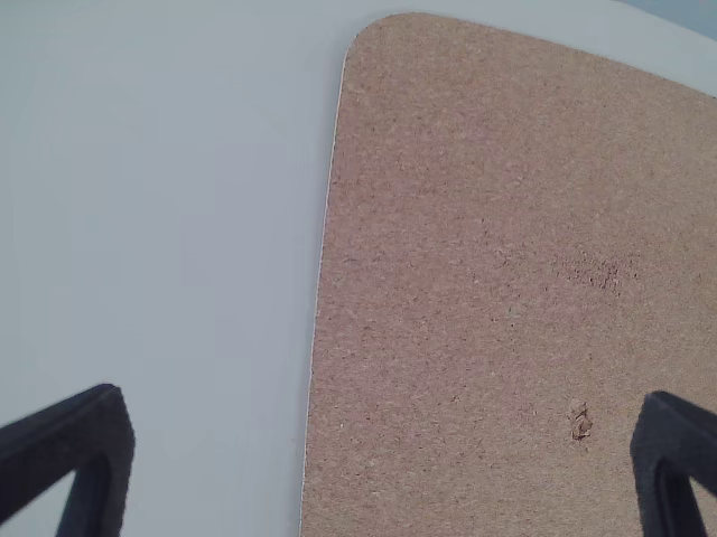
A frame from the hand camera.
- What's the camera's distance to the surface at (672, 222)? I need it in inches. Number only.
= 11.3
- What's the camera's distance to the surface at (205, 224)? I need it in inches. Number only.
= 9.6
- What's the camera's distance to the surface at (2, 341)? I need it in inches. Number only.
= 8.6
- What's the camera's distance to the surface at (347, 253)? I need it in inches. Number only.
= 10.0
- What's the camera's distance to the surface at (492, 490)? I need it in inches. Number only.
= 9.8
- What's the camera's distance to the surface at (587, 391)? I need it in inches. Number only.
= 10.4
